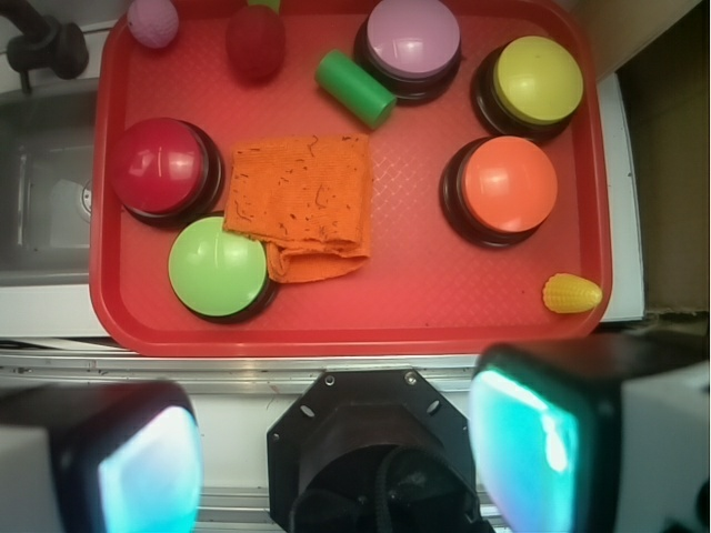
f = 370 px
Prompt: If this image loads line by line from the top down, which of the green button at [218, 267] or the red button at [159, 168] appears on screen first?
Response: the red button

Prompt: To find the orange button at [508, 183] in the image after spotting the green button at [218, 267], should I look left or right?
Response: right

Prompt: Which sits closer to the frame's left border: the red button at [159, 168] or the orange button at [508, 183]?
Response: the red button

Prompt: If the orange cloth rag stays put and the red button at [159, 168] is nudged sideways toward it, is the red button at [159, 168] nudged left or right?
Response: right

